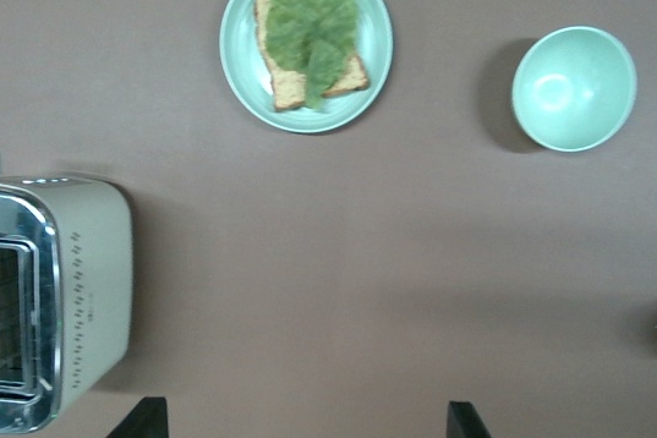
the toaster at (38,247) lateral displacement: Left: 0.268 meters.
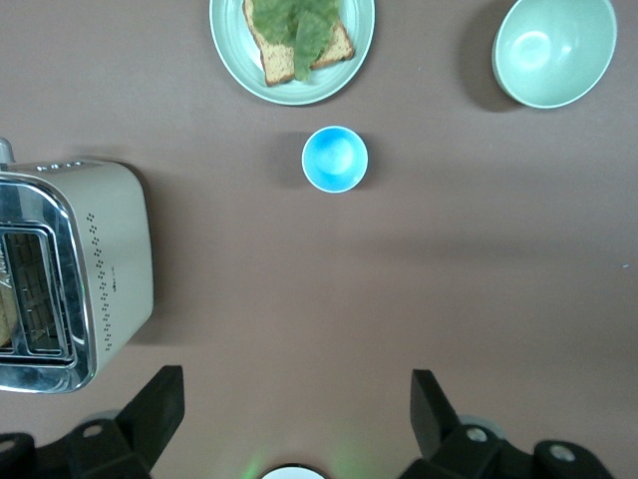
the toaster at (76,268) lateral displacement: Left: 0.243 meters.
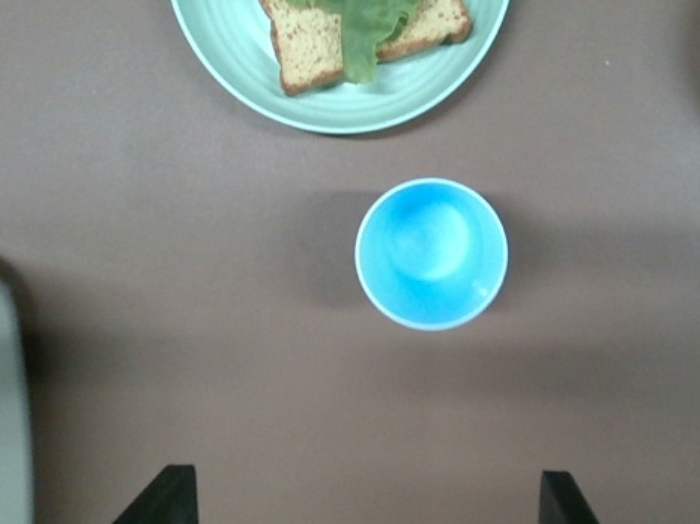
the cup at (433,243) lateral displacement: Right: 0.028 meters.
